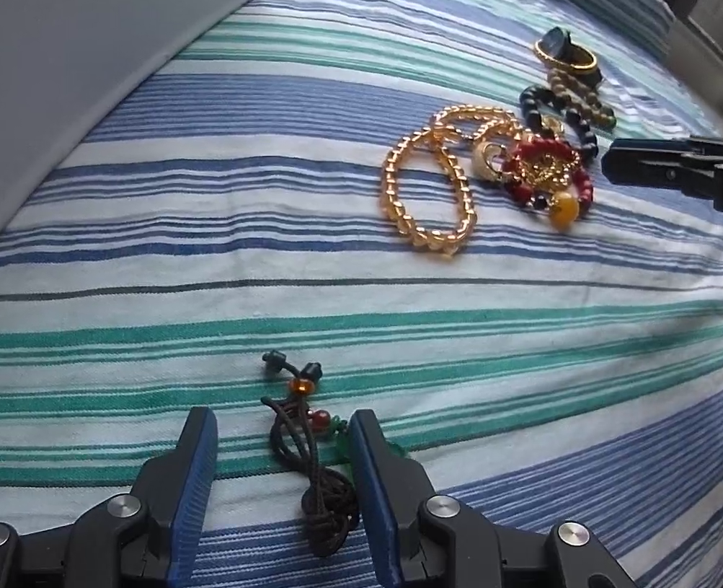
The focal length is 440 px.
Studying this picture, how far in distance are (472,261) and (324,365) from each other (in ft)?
0.27

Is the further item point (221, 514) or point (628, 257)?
point (628, 257)

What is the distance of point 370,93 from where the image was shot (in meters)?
0.23

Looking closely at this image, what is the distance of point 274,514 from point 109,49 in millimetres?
181

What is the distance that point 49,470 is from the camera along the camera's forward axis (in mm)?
95

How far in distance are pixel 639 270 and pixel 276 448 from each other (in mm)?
235

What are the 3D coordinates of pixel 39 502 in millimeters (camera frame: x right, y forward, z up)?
(-87, 89, -59)

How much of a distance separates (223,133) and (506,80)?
0.750ft

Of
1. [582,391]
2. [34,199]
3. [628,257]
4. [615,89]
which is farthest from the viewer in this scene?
[615,89]

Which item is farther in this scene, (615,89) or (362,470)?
(615,89)

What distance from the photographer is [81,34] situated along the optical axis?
11.7cm

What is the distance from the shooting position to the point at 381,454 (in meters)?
0.10

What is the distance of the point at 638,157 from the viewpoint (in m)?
0.18

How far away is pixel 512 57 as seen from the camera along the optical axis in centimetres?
33.1

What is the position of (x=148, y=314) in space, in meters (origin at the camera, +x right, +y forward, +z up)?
(-0.067, 0.128, -0.006)

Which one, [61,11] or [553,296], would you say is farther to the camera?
[553,296]

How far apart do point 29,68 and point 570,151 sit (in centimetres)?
28.1

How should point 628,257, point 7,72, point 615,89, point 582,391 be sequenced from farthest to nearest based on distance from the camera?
1. point 615,89
2. point 628,257
3. point 582,391
4. point 7,72

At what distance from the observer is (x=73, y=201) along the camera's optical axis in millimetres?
137

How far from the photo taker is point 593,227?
0.23 meters

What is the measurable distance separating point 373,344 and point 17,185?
5.55 inches

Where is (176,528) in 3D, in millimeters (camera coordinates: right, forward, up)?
(-32, 68, -43)

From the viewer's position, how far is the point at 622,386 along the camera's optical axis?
0.18 m
